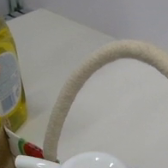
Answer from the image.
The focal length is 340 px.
Input: Roughly how far is point 68,27 from point 157,51 in the actual scene?
Output: roughly 24.4 inches
Input: Tell me how far into the scene point 157,51 sits, measured from the camera.
Output: roughly 6.8 inches
Input: How far does the camera sit from point 81,77?
Output: roughly 8.1 inches
Input: Between point 31,122 and point 59,75, what's the distance?
Output: roughly 5.3 inches
Input: How far does the camera sit from point 68,27?
Output: roughly 30.7 inches
